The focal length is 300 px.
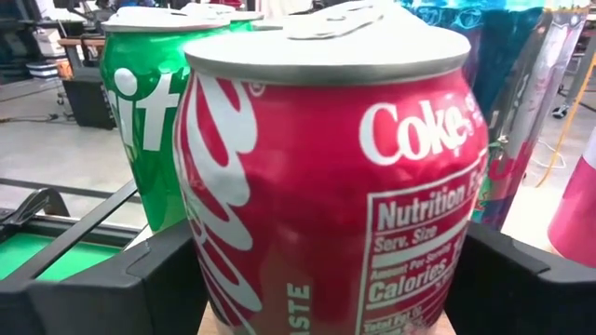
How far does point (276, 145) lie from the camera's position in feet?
0.15

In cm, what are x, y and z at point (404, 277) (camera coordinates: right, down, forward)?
(2.0, 2.1, 5.7)

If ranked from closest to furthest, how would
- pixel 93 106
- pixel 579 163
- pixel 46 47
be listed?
pixel 579 163
pixel 93 106
pixel 46 47

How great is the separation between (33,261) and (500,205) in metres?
0.19

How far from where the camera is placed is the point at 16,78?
4065mm

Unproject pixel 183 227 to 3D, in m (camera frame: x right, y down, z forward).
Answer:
(-0.031, 0.017, 0.083)

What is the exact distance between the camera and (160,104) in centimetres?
12.1

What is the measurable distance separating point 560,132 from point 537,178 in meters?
1.01

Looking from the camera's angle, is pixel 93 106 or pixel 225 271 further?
pixel 93 106

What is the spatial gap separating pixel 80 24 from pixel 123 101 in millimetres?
3922

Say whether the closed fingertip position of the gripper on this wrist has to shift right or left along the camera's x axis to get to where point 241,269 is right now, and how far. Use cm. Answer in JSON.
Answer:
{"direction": "left", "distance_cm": 2.1}

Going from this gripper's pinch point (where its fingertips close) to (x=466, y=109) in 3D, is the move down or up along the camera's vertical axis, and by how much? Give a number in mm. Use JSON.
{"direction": "up", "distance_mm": 28}

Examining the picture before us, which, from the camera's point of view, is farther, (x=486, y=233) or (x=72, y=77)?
(x=72, y=77)

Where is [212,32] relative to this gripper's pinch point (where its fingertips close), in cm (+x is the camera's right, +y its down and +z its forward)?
(-4.5, -7.4, 1.7)

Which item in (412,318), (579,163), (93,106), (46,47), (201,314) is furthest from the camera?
(46,47)

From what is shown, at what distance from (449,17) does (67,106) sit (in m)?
4.24

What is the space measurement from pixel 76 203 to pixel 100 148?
841 mm

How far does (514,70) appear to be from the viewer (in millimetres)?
91

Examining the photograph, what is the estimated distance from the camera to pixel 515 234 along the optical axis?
18.2 cm

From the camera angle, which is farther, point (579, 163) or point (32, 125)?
point (32, 125)

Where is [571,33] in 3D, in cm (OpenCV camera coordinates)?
(8.1, -3.8, 8.8)

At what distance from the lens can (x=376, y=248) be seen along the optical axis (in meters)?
0.05

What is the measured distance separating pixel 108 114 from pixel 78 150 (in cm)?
50.2

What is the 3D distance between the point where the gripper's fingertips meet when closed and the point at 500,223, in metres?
0.07

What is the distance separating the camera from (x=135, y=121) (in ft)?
0.41

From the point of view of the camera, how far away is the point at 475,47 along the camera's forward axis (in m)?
0.09

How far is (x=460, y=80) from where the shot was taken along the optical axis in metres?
0.05
